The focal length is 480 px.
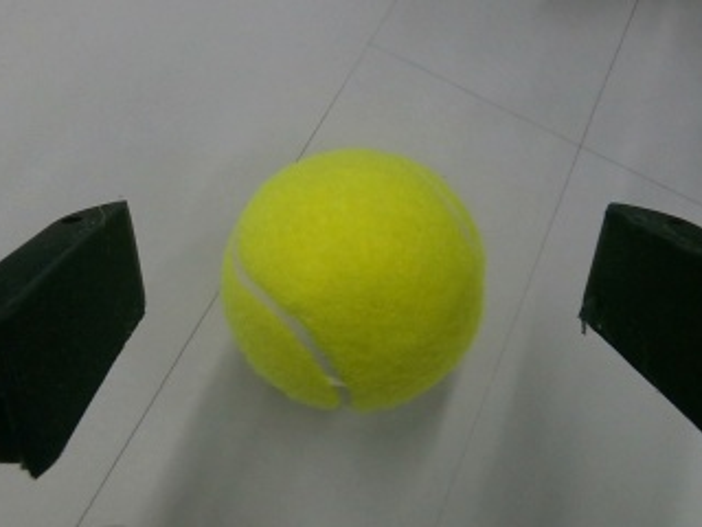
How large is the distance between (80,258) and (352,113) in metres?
0.129

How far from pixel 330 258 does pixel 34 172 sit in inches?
4.86

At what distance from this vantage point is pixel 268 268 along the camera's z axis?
98 millimetres

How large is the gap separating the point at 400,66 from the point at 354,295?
12.9cm

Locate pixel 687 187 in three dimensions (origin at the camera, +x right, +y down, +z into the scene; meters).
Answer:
(0.131, -0.030, 0.190)

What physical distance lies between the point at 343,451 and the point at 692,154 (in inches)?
7.04

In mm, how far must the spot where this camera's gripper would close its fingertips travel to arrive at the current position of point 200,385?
72

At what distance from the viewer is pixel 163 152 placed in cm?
16.4

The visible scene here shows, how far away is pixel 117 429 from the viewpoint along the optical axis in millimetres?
136

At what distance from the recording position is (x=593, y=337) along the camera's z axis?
0.541 feet

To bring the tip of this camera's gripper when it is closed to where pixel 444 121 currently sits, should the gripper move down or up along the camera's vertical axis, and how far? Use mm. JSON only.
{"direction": "up", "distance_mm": 50}

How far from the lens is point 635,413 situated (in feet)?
0.520

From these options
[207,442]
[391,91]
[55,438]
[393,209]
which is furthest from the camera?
[391,91]

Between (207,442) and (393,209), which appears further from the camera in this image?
(207,442)

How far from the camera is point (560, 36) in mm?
206

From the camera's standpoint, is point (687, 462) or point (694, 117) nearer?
point (687, 462)

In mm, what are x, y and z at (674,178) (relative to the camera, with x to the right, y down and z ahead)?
(127, -33, 190)

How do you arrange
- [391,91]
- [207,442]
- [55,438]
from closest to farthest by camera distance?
1. [55,438]
2. [207,442]
3. [391,91]

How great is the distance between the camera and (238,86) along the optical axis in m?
0.177

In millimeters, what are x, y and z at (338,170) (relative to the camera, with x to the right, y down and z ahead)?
(-3, -20, 105)

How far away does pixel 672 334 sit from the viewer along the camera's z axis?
0.247ft

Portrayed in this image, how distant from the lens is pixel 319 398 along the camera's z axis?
108 millimetres

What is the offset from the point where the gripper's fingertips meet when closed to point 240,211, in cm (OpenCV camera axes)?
(-3.9, -1.3, 5.4)

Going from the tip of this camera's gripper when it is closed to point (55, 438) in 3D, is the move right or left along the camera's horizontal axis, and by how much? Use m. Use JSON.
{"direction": "left", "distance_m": 0.043}

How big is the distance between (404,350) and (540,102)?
0.466 feet

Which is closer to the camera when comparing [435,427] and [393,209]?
[393,209]

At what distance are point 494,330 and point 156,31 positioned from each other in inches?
6.57
